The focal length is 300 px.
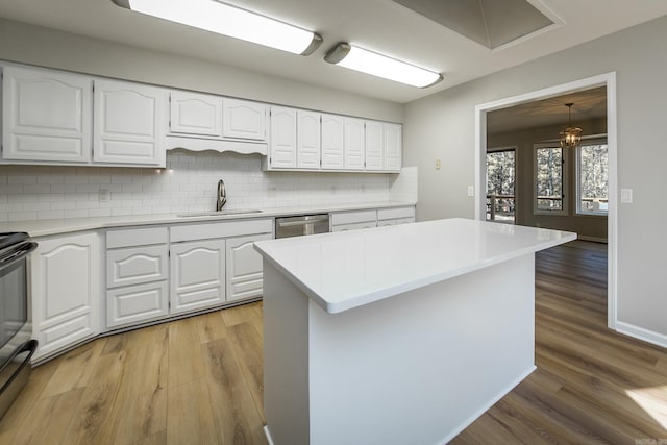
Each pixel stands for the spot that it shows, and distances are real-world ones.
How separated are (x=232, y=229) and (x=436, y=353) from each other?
2.15 m

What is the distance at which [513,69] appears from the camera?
3043mm

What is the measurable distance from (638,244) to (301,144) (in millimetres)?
3183

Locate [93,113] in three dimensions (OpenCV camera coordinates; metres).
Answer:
(-1.93, -0.88, 2.39)

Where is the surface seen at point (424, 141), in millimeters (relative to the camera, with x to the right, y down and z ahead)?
(1256, -1120, 4102)

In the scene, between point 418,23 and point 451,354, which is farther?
point 418,23

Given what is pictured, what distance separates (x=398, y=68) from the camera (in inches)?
114

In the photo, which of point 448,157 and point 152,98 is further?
point 448,157

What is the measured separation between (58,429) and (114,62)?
2607 mm

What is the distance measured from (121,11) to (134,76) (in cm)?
57

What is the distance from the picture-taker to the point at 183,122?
9.12ft

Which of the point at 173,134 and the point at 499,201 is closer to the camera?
the point at 173,134

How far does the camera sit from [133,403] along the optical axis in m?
1.62

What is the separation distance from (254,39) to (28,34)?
5.42 ft

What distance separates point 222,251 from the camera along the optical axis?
2.81 m

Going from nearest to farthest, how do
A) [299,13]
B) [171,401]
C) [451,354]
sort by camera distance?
[451,354] < [171,401] < [299,13]

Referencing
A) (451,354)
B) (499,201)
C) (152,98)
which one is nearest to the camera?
(451,354)

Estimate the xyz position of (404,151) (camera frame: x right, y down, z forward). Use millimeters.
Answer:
(1065, -1057, 4441)

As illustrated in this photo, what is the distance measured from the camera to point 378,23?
87.7 inches

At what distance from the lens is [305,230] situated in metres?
3.30

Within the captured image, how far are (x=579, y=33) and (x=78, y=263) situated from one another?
13.9ft

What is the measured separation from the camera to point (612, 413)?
1.53m

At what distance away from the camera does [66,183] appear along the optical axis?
2.53 meters
